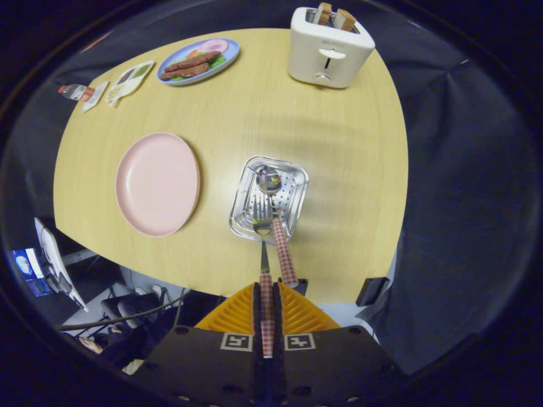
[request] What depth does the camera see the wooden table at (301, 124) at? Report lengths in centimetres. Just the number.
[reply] 29.0
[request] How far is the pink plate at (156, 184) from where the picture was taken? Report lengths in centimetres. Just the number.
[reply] 29.8
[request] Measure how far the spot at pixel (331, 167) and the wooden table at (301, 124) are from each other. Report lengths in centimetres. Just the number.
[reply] 10.0
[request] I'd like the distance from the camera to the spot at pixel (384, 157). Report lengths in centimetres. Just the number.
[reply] 28.9
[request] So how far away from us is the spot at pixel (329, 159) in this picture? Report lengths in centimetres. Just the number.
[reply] 29.4
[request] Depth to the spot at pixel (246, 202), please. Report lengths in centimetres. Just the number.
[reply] 27.4
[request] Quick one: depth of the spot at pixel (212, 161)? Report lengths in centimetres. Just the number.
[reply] 30.0
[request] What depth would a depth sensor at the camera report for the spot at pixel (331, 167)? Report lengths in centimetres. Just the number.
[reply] 29.5
